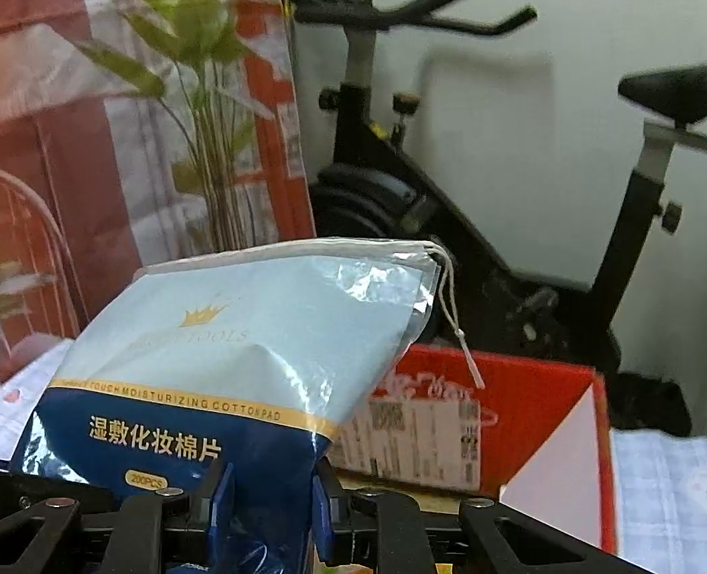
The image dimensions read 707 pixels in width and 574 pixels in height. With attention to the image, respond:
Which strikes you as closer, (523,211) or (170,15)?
(170,15)

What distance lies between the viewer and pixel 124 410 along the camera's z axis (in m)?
0.143

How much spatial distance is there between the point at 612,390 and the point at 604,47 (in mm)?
771

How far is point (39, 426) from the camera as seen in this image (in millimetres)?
153

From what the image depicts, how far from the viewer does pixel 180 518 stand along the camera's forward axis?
0.077 meters

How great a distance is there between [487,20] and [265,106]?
0.576 m

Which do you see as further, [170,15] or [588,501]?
[170,15]

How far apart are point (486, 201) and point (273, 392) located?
113.0 cm

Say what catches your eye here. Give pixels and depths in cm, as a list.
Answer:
- red box [553,413]: 29.0 cm
- exercise bike [472,255]: 97.0 cm

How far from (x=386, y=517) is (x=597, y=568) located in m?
0.039

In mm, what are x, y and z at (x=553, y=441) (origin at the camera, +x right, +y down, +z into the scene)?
(129, 92, 286)

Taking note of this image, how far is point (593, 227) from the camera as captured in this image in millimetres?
1056

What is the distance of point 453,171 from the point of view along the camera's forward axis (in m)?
1.202

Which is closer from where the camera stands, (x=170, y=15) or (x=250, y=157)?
(x=170, y=15)

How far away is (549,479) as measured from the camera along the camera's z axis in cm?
26.4

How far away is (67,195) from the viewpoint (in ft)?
1.935

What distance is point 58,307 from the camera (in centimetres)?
60.8

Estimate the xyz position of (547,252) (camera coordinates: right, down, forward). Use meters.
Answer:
(0.466, -0.091, 1.138)
